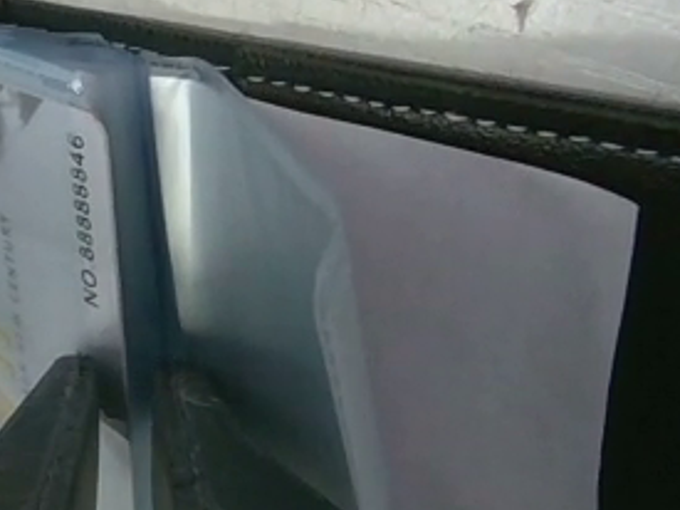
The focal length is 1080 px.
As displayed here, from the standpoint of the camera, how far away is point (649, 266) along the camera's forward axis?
0.104 m

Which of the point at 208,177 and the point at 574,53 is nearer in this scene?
the point at 574,53

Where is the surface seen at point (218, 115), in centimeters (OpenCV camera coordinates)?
(-1.5, -1.6, 12.6)

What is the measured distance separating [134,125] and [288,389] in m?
0.038

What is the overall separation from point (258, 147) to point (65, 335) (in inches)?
1.74

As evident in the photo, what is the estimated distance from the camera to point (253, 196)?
0.128 metres

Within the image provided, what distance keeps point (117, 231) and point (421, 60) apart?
1.78 inches

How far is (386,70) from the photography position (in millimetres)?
113

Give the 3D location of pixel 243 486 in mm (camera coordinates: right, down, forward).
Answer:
(-9, 20, 95)

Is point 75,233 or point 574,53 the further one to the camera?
point 75,233

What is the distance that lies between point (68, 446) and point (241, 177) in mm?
40

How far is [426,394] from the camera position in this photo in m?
0.128

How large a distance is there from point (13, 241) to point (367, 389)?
0.180 feet

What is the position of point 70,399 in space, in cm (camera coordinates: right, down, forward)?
(-3.1, 1.6, 11.9)

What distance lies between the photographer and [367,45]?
0.373 feet

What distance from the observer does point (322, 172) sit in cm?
12.3

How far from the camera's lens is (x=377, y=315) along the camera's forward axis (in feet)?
0.417

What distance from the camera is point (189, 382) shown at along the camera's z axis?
128mm

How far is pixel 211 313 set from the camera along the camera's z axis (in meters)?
0.140

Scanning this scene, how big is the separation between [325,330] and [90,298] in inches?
1.34
